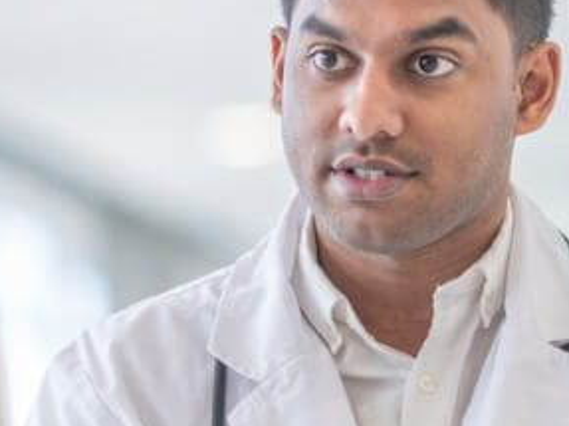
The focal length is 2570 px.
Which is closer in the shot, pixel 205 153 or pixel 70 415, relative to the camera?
pixel 70 415

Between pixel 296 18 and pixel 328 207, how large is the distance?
16 centimetres

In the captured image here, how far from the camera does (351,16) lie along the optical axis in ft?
6.88

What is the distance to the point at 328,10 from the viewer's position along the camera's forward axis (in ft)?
6.90

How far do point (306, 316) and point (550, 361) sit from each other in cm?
21

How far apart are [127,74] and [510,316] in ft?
29.7

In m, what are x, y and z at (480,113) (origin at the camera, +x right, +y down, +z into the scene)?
(0.16, -0.08, 2.13)

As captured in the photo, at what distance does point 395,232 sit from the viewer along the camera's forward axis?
2134 millimetres

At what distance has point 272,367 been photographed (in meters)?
2.19

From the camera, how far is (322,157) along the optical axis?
2.09 metres

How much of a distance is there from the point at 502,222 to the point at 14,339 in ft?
35.9

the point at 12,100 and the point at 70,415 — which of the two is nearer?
the point at 70,415

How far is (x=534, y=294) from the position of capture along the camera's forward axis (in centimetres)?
222

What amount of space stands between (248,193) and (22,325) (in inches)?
58.8

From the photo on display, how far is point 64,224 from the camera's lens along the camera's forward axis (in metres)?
13.6

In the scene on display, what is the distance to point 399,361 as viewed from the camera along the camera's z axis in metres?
2.22

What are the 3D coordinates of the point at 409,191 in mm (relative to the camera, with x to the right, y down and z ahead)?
(103, -18, 2115)

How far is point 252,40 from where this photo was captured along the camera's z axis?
1068 centimetres

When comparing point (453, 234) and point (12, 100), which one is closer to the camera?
point (453, 234)

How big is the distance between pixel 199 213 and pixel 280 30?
12.4 m

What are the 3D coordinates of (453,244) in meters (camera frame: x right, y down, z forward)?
(0.15, 0.03, 2.23)
